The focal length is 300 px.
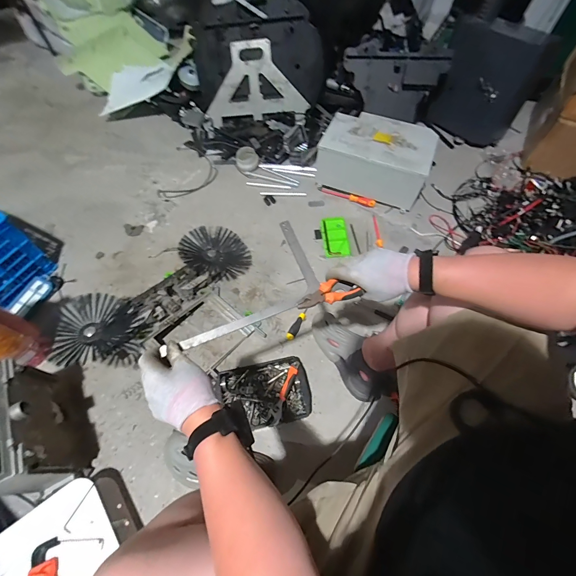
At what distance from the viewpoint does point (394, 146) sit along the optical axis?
3.991ft

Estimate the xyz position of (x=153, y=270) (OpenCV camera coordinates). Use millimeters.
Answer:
(-514, -65, 1158)

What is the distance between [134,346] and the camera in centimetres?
93.3

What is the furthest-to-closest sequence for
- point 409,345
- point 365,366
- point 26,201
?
point 26,201 → point 365,366 → point 409,345

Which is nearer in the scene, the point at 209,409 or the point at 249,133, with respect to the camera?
the point at 209,409

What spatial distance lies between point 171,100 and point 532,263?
1725mm

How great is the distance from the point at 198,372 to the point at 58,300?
939 mm

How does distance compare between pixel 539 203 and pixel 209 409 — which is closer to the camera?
pixel 209 409

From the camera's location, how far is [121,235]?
1231 millimetres

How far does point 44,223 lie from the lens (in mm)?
1290

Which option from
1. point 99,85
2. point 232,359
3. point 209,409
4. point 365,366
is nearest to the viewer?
point 209,409

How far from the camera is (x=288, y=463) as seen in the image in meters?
0.86

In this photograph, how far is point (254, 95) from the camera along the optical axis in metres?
1.41

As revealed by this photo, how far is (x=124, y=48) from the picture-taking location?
5.883ft

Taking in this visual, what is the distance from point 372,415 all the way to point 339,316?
1.051 feet

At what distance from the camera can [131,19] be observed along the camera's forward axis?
1.82 metres

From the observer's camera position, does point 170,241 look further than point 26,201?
No

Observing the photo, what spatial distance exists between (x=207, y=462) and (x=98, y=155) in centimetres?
164.4

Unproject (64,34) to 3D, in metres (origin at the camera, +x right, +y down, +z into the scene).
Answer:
(-1.325, -1.502, 1.796)

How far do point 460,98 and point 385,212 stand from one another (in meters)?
0.70

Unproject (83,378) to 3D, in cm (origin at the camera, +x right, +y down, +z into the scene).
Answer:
(-65.4, 28.8, 96.9)

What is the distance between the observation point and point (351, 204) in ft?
4.39

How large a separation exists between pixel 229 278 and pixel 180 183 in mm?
567
